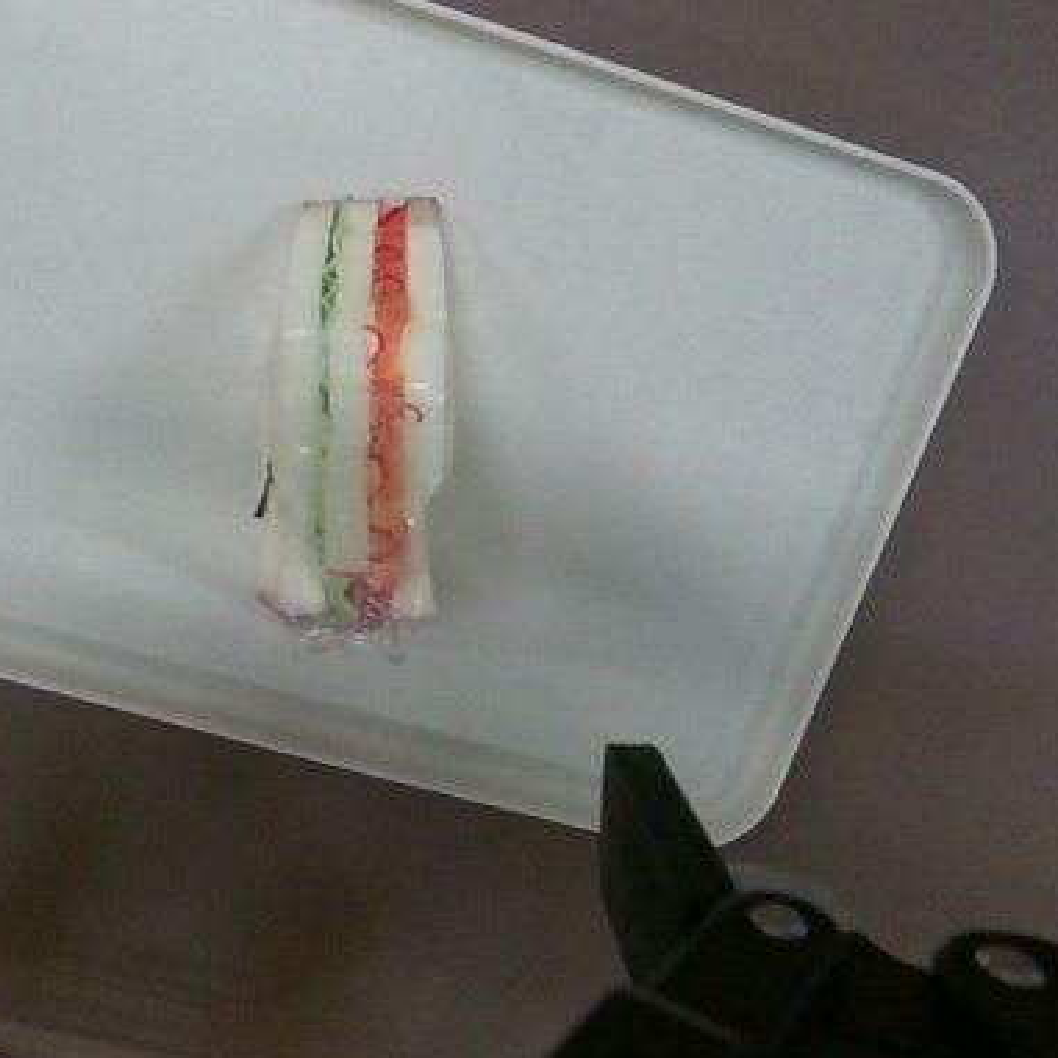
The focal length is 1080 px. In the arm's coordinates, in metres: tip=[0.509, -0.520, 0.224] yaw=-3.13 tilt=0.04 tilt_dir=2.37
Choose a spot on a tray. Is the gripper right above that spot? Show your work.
Tray: at (34, 287)
Going straight down, the gripper lands at: (311, 513)
Error right in the image ≈ -0.094 m
Error up in the image ≈ 0.056 m
Image right, in the arm's axes = (cos(yaw), sin(yaw)) = (cos(-3.13), sin(-3.13)) = (-1.000, -0.012)
Image up, in the arm's axes = (-sin(yaw), cos(yaw)) = (0.012, -1.000)
Move = error right * image right + error up * image up = -0.094 * (-1.000, -0.012) + 0.056 * (0.012, -1.000) = (0.095, -0.055) m
New position = tip + move = (0.509, -0.520) + (0.095, -0.055) = (0.604, -0.575) m
Length of the move = sqrt(0.095^2 + (-0.055)^2) = 0.110 m
Lined up (within 0.02 m)? 0.110 >= 0.02, so no
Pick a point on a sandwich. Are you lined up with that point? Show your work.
Sandwich: at (359, 415)
Going straight down, the gripper lands at: (311, 513)
Error right in the image ≈ 0.014 m
Error up in the image ≈ 0.024 m
Image right, in the arm's axes = (cos(yaw), sin(yaw)) = (cos(-3.13), sin(-3.13)) = (-1.000, -0.012)
Image up, in the arm's axes = (-sin(yaw), cos(yaw)) = (0.012, -1.000)
Move = error right * image right + error up * image up = 0.014 * (-1.000, -0.012) + 0.024 * (0.012, -1.000) = (-0.014, -0.024) m
New position = tip + move = (0.509, -0.520) + (-0.014, -0.024) = (0.495, -0.544) m
Length of the move = sqrt((-0.014)^2 + (-0.024)^2) = 0.028 m
Lined up (within 0.02 m)? 0.028 >= 0.02, so no
